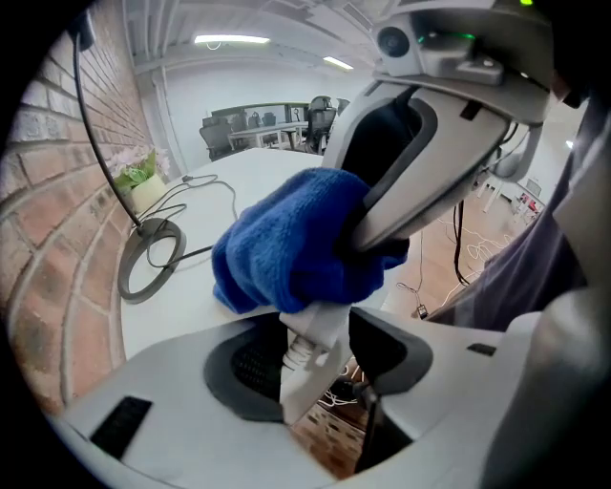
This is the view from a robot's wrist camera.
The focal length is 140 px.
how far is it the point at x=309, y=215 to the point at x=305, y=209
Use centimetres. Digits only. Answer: 0.4
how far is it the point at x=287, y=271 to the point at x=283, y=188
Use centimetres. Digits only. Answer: 4.4
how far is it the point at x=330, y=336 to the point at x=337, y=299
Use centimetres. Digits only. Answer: 2.1
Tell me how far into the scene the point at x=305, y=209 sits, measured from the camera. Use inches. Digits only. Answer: 2.6
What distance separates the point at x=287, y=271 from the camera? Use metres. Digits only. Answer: 0.065
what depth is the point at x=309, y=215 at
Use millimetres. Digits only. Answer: 67
